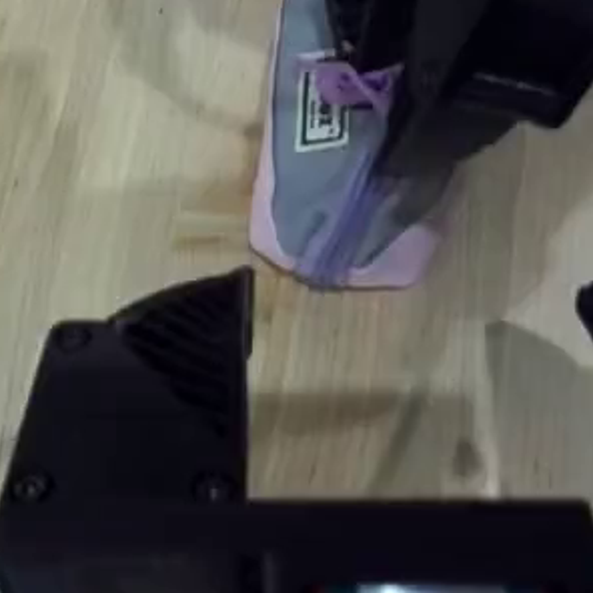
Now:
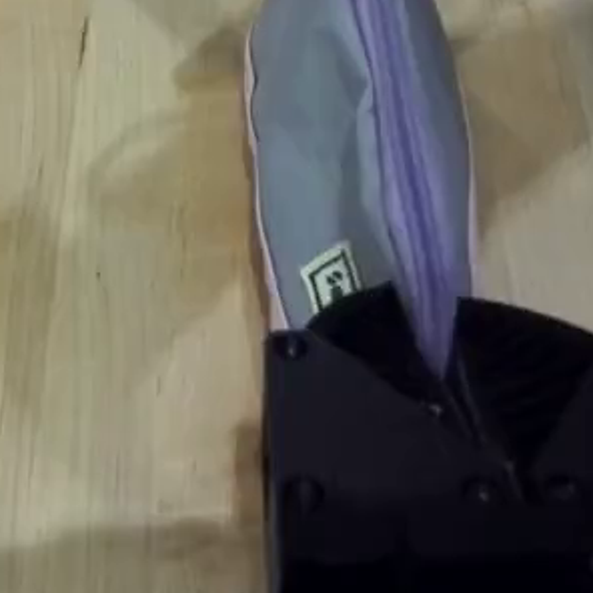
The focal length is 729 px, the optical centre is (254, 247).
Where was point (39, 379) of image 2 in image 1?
[98, 89]
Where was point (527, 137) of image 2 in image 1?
out of view
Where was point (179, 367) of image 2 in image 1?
[217, 99]
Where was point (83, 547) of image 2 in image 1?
[115, 224]
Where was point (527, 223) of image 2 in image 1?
hidden
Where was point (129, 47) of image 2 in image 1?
out of view
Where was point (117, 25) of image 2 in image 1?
out of view
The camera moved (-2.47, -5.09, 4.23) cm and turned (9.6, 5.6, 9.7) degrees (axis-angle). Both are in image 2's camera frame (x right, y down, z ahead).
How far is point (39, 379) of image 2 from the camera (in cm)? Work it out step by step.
In image 1: (98, 89)
Lens distortion: small
With the camera's turn undone = (98, 89) rotated by (-9.6, -5.6, -9.7) degrees = (11, 245)
Shift in y = 245 − 379 = -134 px
Pixels from centre = 245 − 247 = -2 px
Depth = (focal length × move down − pixels from centre × move ahead) ÷ shift = (729 × (-5.09) − (-2) × 4.23) ÷ (-134) = (-3710.61 − (-8.46)) ÷ (-134) = -3702.15 ÷ (-134) = 27.6 cm
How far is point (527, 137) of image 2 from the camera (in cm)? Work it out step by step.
In image 1: out of view, so can't triangulate
Depth ≈ 32.2 cm
